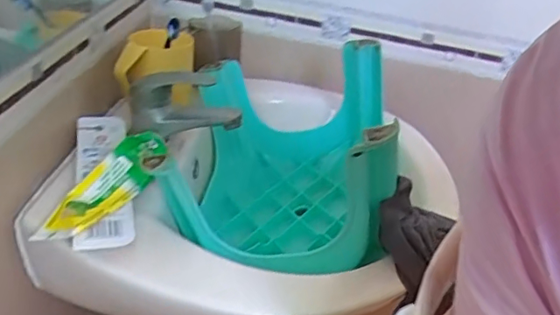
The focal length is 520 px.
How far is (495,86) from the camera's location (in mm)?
843

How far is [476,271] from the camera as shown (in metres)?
0.26

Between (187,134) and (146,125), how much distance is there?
0.173ft

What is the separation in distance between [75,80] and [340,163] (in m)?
0.39

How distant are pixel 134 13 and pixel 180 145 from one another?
9.46 inches

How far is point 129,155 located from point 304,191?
0.867 feet

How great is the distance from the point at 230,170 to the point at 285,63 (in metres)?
0.22

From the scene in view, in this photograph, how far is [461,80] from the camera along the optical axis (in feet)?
2.76

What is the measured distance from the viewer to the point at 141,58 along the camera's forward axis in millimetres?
678

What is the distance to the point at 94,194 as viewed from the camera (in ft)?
1.74

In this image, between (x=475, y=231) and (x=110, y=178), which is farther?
(x=110, y=178)

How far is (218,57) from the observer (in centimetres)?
80.0

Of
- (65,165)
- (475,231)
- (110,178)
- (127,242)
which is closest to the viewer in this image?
(475,231)

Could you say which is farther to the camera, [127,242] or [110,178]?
[110,178]

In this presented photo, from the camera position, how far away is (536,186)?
212 mm

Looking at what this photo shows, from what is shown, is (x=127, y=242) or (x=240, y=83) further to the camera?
(x=240, y=83)

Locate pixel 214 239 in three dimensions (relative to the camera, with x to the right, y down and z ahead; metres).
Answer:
(-0.068, 0.086, 0.549)

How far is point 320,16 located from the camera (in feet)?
2.85

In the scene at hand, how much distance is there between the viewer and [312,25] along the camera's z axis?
867mm

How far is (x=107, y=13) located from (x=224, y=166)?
26.1cm

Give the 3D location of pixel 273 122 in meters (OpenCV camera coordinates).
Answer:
(-0.010, -0.055, 0.824)

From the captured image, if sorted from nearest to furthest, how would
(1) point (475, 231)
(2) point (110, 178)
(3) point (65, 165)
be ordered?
1. (1) point (475, 231)
2. (2) point (110, 178)
3. (3) point (65, 165)

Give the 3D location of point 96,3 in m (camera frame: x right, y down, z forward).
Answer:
(-0.320, -0.268, 0.913)
